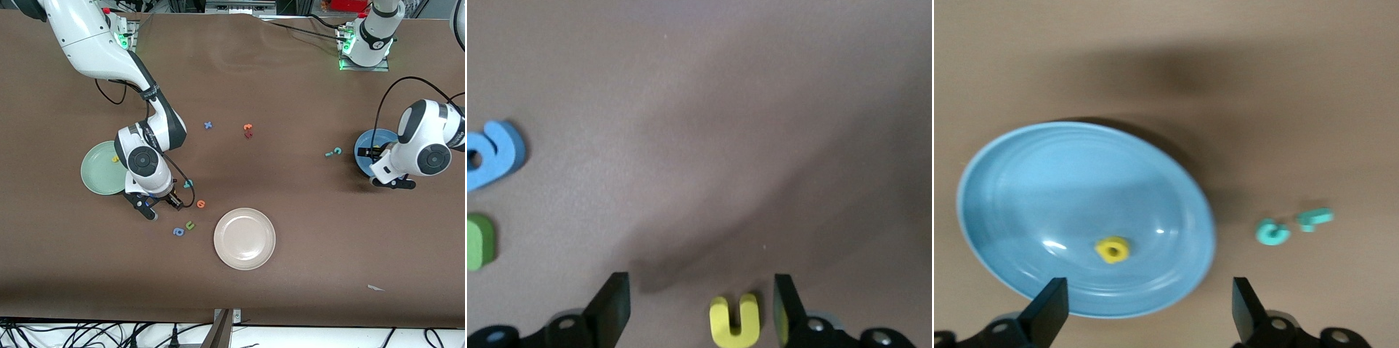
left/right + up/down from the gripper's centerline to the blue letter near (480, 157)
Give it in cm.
10.5 centimeters to the left / 6.3 centimeters up.
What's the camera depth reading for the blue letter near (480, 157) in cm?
16.0 centimeters.
